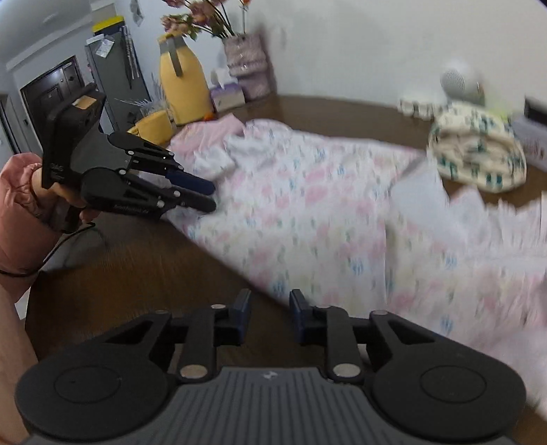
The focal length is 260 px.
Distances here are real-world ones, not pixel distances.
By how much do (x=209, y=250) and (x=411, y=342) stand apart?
0.216 metres

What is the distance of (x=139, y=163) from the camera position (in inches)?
10.97

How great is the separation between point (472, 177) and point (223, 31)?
84.0 cm

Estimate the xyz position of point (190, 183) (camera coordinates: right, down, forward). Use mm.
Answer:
(-100, -47, 305)

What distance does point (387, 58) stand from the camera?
46.7cm

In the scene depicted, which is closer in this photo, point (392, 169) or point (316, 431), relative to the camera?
point (316, 431)

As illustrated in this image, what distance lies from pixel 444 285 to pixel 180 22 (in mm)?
1021

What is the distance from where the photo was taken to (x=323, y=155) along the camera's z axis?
13.10 inches

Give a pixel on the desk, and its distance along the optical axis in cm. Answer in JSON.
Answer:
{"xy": [138, 261], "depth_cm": 27.3}

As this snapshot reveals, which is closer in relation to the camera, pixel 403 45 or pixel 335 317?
pixel 335 317

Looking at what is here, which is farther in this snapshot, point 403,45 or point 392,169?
point 403,45

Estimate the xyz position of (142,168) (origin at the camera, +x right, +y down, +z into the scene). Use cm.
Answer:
(-15.7, -6.6, 28.6)

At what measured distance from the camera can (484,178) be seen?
240mm

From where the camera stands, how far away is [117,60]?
217.1cm

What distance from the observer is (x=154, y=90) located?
2.333 meters

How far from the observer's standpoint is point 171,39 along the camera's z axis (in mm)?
594

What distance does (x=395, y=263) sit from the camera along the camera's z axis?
0.192 meters

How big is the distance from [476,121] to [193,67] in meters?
0.746
